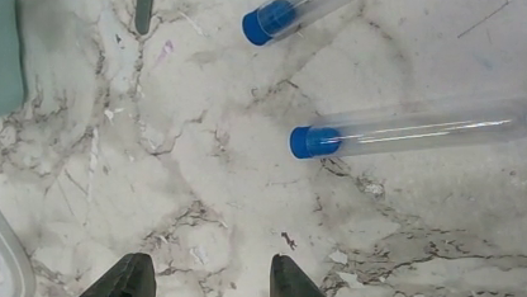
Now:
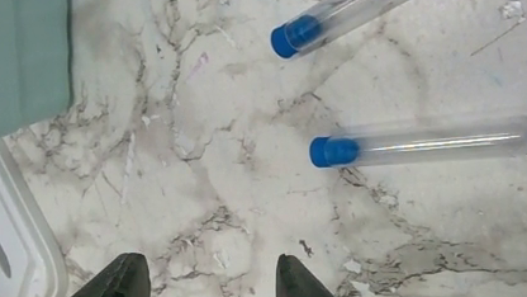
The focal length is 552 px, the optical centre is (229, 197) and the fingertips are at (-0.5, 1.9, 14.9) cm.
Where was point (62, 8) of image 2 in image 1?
out of view
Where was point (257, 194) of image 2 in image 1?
[234, 187]
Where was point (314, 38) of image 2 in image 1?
[289, 23]
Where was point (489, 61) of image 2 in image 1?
[477, 43]
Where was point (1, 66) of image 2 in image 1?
out of view
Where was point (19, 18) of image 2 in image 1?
out of view
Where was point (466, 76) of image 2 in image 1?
[453, 59]
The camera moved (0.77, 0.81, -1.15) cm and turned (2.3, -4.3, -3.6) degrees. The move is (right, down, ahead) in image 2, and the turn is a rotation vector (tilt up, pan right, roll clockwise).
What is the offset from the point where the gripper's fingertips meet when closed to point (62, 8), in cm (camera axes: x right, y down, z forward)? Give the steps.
Same point in image 1: out of view, so can't triangulate
Depth by eye ~ 35.2 cm
Right of the camera = (x - centre x) * depth / focal length = (62 - 229) * 35.2 / 552 = -10.6 cm
Down from the camera = (y - centre y) * depth / focal length = (8 - 197) * 35.2 / 552 = -12.1 cm
From the fingertips = (right, down, depth) - fingertips = (-10.6, -12.1, 35.2) - (-0.5, 1.9, 14.9) = (-10.1, -14.0, 20.3) cm
Is that point where the fingertips would close? no
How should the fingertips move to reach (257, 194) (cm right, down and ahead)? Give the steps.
Same point in image 1: (234, 187)
Lens distortion: small
With the camera's turn undone = (234, 187) rotated by (-2.3, 4.3, 3.6) degrees = (275, 211)
Disparity in x = 275 - 257 = 18 px
Pixels from centre = 275 - 229 = 46 px
Depth = (focal length * move right - pixels from centre * move ahead) / disparity = (552 * 0.77 - 46 * (-1.15)) / 18 = (425.04 - (-52.9)) / 18 = 477.94 / 18 = 26.6 cm
Right of the camera = (x - centre x) * depth / focal length = (257 - 229) * 26.6 / 552 = 1.3 cm
Down from the camera = (y - centre y) * depth / focal length = (194 - 197) * 26.6 / 552 = -0.1 cm
From the fingertips = (right, down, depth) - fingertips = (1.3, -0.1, 26.6) - (-0.5, 1.9, 14.9) = (1.8, -2.0, 11.7) cm
Is that point where the fingertips would close? no
